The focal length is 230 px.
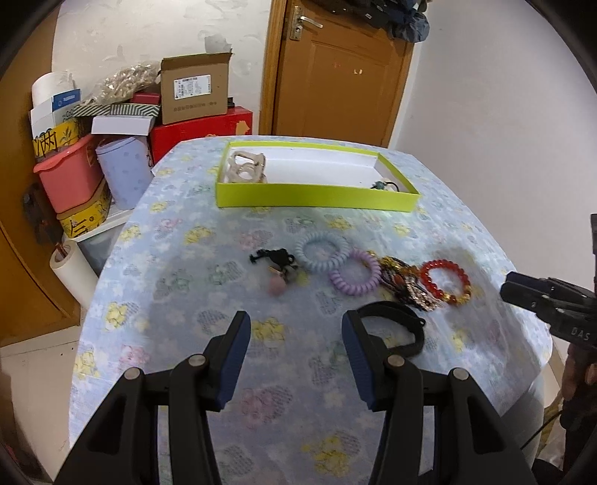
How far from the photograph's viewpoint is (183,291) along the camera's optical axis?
178 mm

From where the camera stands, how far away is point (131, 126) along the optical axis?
0.478 metres

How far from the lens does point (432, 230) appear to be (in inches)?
11.35

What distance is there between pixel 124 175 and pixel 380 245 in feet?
2.527

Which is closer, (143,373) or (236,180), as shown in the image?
(143,373)

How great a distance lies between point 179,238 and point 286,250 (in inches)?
4.52

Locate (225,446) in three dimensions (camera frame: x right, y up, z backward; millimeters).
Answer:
(-44, -119, -102)

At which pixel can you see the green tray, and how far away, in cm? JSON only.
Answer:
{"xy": [316, 196], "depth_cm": 27.2}

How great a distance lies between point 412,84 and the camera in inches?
40.80

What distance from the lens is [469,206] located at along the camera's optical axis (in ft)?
3.333

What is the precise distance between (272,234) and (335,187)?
0.097 m

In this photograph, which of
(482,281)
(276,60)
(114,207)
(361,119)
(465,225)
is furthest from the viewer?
(361,119)

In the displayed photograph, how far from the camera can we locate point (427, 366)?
153 mm

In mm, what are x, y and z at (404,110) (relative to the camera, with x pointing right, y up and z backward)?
(727, 975, -1179)

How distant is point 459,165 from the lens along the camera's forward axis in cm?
99.1

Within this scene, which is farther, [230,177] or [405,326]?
[230,177]

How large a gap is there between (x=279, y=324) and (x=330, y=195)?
172 mm

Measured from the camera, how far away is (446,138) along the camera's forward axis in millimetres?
1009
